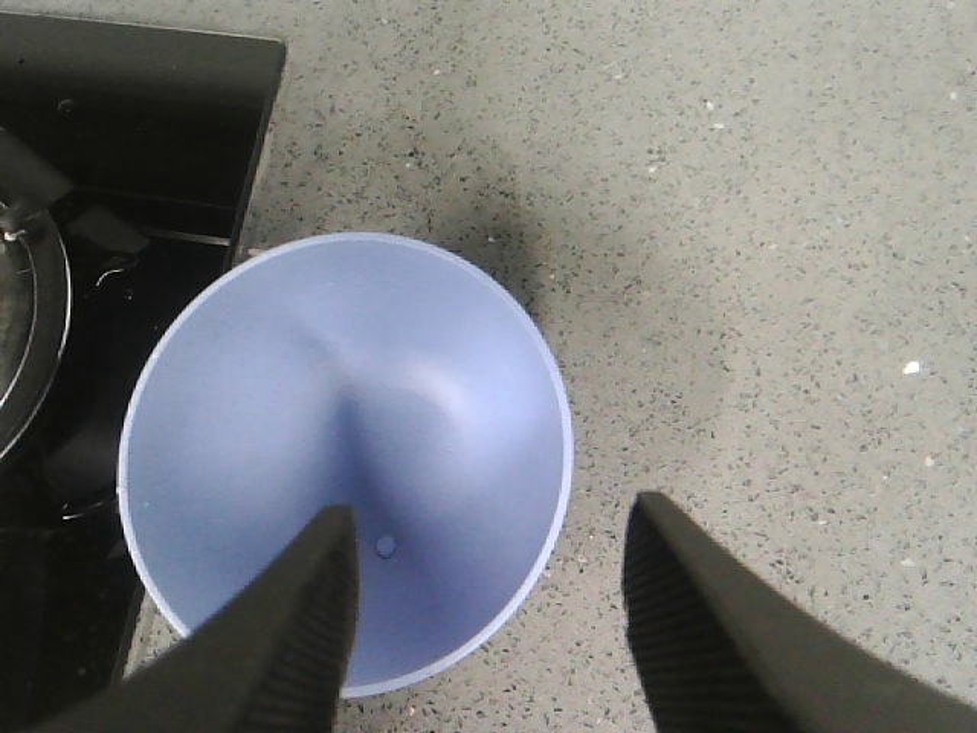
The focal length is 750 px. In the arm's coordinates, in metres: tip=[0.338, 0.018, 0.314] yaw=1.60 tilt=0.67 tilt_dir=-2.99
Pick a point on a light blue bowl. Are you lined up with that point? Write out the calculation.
Light blue bowl: pixel (361, 370)
Where the gripper would land if lowered straight down: (535, 567)
Error right in the picture ≈ -0.071 m
Error up in the picture ≈ 0.081 m
Picture right, in the arm's axes = (cos(yaw), sin(yaw)) = (cos(1.60), sin(1.60)) = (-0.029, 1.000)
Picture up, in the arm's axes = (-sin(yaw), cos(yaw)) = (-1.000, -0.029)
Move = error right · picture right + error up · picture up = -0.071 · (-0.029, 1.000) + 0.081 · (-1.000, -0.029) = (-0.079, -0.073) m
Target = tip + move = (0.338, 0.018) + (-0.079, -0.073) = (0.259, -0.055) m
Distance to move = √((-0.079)² + (-0.073)²) = 0.108 m
Lined up (within 0.02 m)? 0.108 ≥ 0.02, so no
